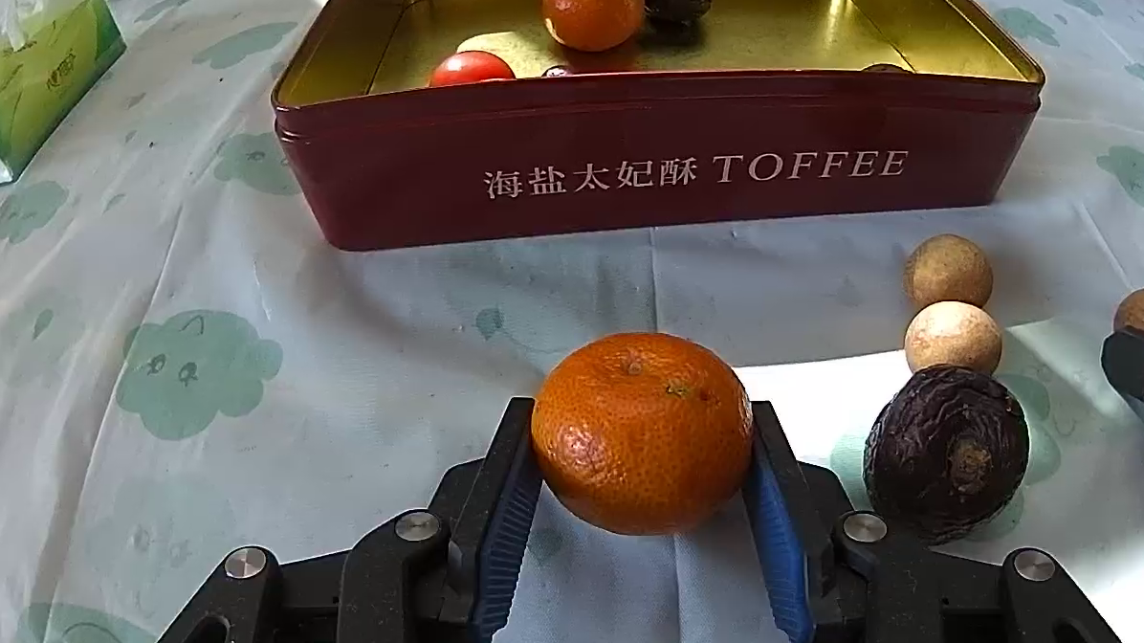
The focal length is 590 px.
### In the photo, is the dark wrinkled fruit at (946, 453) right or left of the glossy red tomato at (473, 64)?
Right

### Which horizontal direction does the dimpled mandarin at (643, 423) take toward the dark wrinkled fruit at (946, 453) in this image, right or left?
Right

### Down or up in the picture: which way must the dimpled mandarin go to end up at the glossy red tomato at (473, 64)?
Up

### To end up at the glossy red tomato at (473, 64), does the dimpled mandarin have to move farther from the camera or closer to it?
Farther

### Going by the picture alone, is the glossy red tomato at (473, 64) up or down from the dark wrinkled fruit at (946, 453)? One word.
Up

